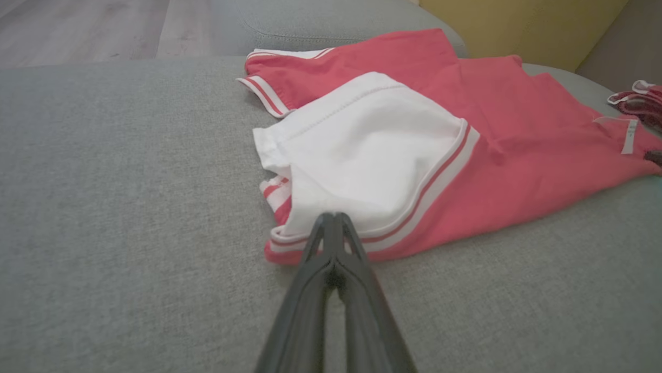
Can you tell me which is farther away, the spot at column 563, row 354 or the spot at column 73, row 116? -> The spot at column 73, row 116.
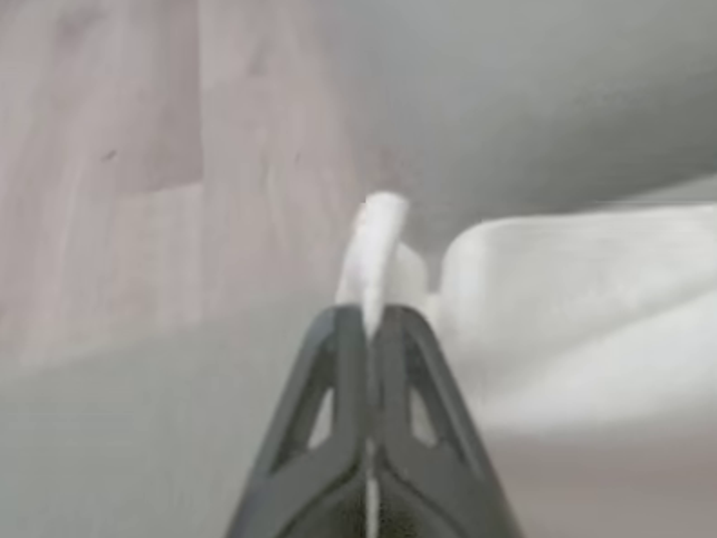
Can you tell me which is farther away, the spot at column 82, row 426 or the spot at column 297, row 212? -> The spot at column 297, row 212.
